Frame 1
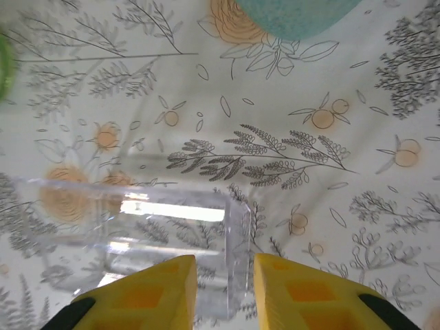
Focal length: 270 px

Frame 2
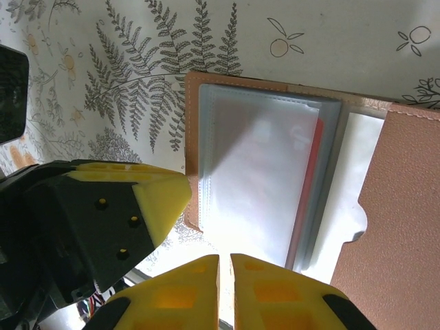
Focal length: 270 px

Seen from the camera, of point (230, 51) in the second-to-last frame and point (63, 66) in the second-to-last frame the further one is point (63, 66) in the second-to-last frame.
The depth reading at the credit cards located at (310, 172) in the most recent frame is 11.7 cm.
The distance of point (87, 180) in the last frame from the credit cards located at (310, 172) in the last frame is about 10.3 cm.
